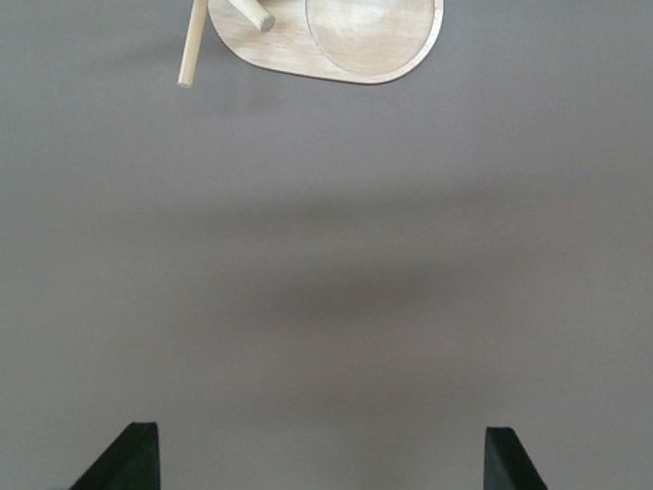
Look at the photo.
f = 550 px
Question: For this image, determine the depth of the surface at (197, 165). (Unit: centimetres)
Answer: I'd say 55.7 centimetres.

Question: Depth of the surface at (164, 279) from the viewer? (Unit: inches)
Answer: I'd estimate 23.3 inches.

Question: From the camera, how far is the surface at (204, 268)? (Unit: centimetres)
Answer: The surface at (204, 268) sits about 58.6 centimetres away.

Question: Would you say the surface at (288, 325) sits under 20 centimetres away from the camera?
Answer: no

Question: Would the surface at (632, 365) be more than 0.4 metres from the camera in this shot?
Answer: yes

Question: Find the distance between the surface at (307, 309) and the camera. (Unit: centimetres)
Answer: 59.3 centimetres.

